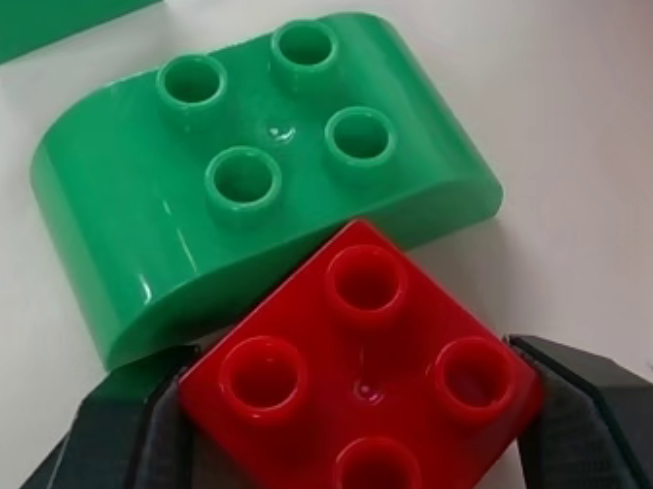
Q1. Determine whether the rounded green block at (261, 179) or the point at (568, 142) is closer to the camera.
A1. The rounded green block at (261, 179)

Q2. As seen in the photo, which lies farther from the camera: the point at (409, 486) or the point at (39, 154)?
A2. The point at (39, 154)

Q3. What's the distance to the small red block at (366, 400) from the camera position, in centimeters?
A3. 8.4 cm

Q4. what depth is the point at (442, 429) at
In centimeters, please.
A4. 8.4 cm

